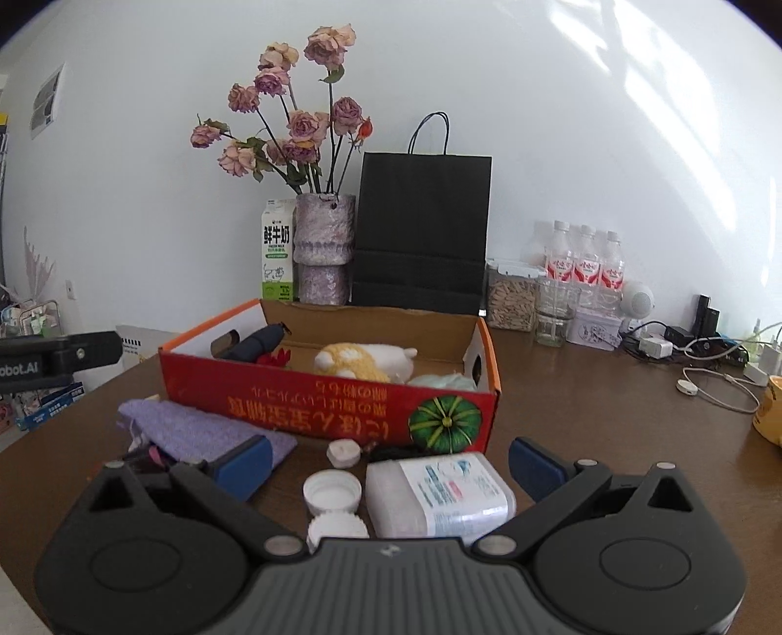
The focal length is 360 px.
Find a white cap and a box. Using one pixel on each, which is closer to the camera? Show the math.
White cap: pixel (343, 453), depth ≈ 29.2 cm
Box: pixel (278, 217), depth ≈ 71.8 cm
Depths: 29.2 < 71.8
Closer to the camera: white cap
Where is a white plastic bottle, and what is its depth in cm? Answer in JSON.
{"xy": [557, 252], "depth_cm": 65.5}
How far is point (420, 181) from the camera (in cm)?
62.7
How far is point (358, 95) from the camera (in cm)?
66.7
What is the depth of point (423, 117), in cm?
66.1
